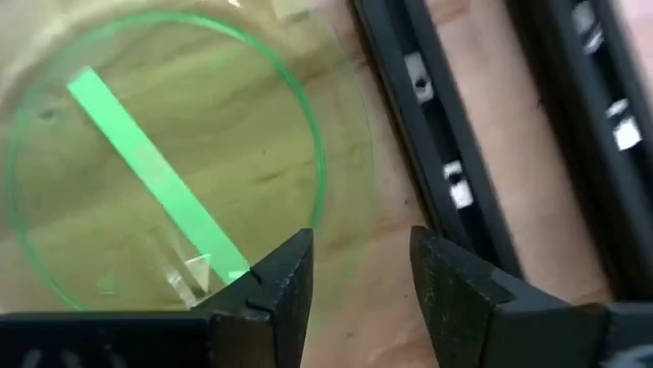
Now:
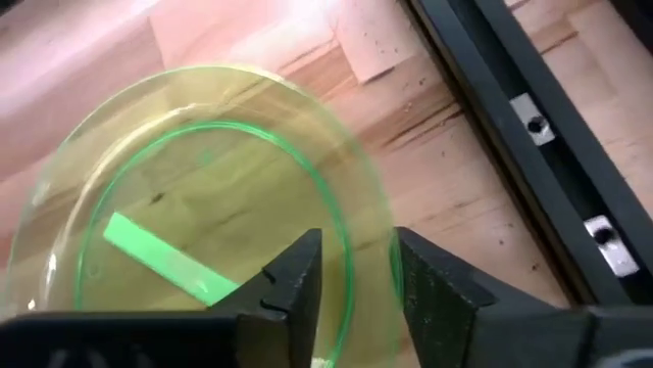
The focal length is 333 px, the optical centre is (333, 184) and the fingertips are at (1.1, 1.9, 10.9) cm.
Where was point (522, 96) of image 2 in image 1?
[414, 54]
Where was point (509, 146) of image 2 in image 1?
[399, 100]
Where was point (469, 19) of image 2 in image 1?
out of view
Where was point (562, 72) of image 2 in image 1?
[450, 43]
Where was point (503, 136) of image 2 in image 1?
[396, 90]
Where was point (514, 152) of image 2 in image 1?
[402, 106]
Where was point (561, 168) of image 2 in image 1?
[435, 121]
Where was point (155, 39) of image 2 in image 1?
out of view
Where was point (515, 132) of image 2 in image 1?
[405, 88]
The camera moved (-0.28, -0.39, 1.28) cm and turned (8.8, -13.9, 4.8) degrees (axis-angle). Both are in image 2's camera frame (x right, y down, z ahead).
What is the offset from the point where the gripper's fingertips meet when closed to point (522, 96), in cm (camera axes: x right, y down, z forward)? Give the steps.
Same point in image 1: (414, 54)
Lens distortion: small
With the camera's turn undone = (414, 54) rotated by (-8.8, 13.9, -4.8) degrees = (490, 92)
Shift in x = 490 - 522 = -32 px
Pixels from centre = 490 - 333 = 157 px
Depth = (focal length * move right - pixels from centre * move ahead) / shift = (333 * (-0.28) - 157 * 1.28) / (-32) = (-93.24 - 200.96) / (-32) = -294.2 / (-32) = 9.2 cm
Right of the camera = (x - centre x) * depth / focal length = (522 - 333) * 9.2 / 333 = 5.2 cm
Down from the camera = (y - centre y) * depth / focal length = (96 - 184) * 9.2 / 333 = -2.4 cm
From the fingertips = (right, down, depth) - fingertips = (5.2, -2.4, 9.2) - (1.1, 1.9, 10.9) = (4.1, -4.3, -1.7) cm
Between the fingers? no
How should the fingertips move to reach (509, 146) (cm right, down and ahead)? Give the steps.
Same point in image 1: (399, 100)
Lens distortion: small
With the camera's turn undone = (399, 100) rotated by (-8.8, 13.9, -4.8) degrees = (480, 140)
Shift in x = 480 - 509 = -29 px
Pixels from centre = 480 - 333 = 147 px
Depth = (focal length * move right - pixels from centre * move ahead) / shift = (333 * (-0.28) - 147 * 1.28) / (-29) = (-93.24 - 188.16) / (-29) = -281.4 / (-29) = 9.7 cm
Right of the camera = (x - centre x) * depth / focal length = (509 - 333) * 9.7 / 333 = 5.1 cm
Down from the camera = (y - centre y) * depth / focal length = (146 - 184) * 9.7 / 333 = -1.1 cm
From the fingertips = (right, down, depth) - fingertips = (5.1, -1.1, 9.7) - (1.1, 1.9, 10.9) = (4.0, -3.0, -1.2) cm
Between the fingers? no
